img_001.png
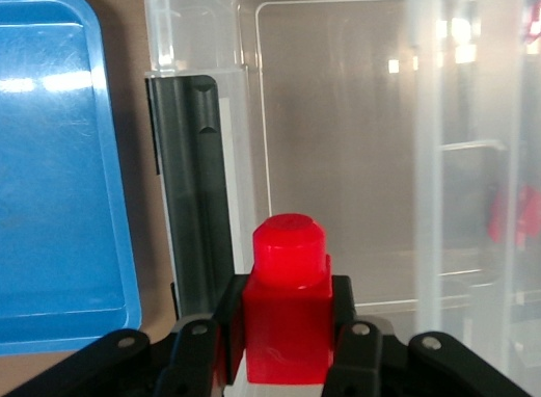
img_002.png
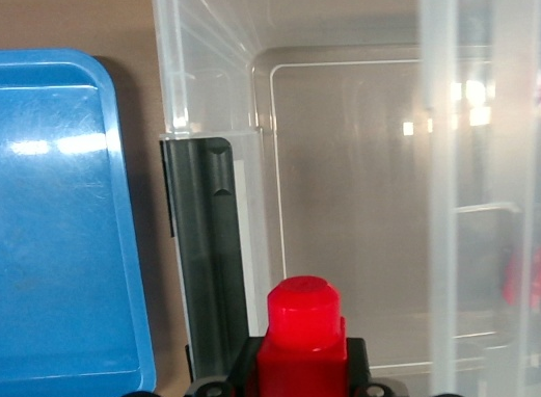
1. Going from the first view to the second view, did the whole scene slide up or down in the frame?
down
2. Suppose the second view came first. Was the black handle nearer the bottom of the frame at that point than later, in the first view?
yes
